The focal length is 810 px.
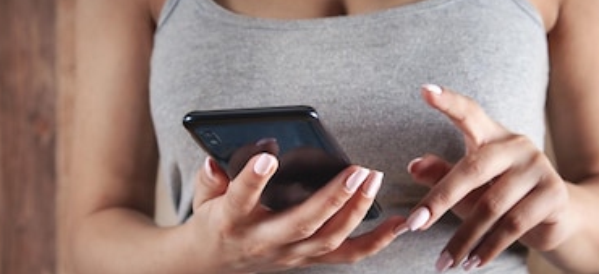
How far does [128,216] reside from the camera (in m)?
0.92

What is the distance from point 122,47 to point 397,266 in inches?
16.6

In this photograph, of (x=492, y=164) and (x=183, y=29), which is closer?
(x=492, y=164)

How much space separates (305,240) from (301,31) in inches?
10.7

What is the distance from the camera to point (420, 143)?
82 cm

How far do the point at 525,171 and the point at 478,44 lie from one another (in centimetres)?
20

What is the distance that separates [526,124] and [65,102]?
1.20m

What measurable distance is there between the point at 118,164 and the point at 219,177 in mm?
345

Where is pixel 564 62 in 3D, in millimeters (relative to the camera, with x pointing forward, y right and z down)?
(932, 301, -84)

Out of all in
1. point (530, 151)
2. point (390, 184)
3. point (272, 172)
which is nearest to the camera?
point (272, 172)

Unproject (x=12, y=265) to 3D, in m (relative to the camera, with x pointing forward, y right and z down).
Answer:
(1.79, -0.65, 0.29)

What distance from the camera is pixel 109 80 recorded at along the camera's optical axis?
3.18 feet

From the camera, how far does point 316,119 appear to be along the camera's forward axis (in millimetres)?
545

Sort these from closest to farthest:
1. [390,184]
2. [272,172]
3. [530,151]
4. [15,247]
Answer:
[272,172] < [530,151] < [390,184] < [15,247]

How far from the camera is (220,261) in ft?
2.34

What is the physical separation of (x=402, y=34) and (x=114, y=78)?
0.36m

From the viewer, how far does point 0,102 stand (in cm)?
177

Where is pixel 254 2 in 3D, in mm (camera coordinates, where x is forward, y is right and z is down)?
(907, -50, -150)

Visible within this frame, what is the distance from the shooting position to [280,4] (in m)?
0.90

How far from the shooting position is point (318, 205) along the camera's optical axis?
1.93 ft

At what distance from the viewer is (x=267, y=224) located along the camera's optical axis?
2.07ft

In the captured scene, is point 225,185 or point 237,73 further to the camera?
point 237,73

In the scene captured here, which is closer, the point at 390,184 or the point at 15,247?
the point at 390,184
